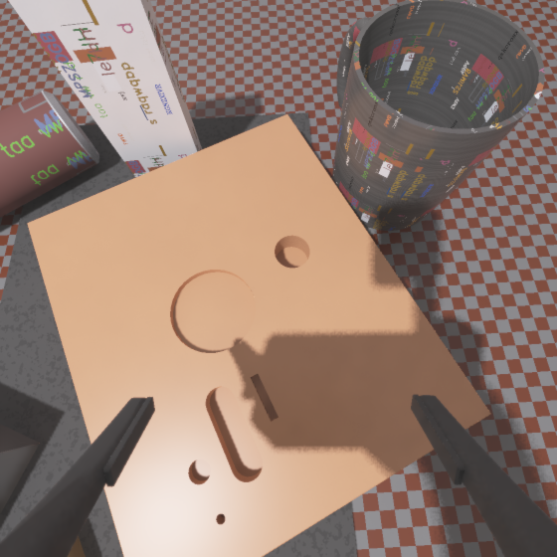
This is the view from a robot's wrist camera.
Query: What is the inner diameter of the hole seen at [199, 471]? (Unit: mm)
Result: 11
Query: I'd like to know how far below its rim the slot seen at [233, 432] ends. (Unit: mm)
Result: 9
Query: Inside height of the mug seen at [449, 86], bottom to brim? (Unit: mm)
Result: 95
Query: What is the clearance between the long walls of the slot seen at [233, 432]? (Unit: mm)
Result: 15
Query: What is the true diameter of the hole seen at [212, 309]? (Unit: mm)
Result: 48
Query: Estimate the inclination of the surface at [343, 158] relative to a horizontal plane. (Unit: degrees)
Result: 87
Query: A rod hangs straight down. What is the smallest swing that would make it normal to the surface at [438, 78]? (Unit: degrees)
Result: 88
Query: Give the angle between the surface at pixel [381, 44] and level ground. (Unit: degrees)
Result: 90
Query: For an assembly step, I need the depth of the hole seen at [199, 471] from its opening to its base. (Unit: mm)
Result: 6
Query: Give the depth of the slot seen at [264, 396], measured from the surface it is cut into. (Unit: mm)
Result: 6
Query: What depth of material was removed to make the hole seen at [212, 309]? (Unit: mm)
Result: 5
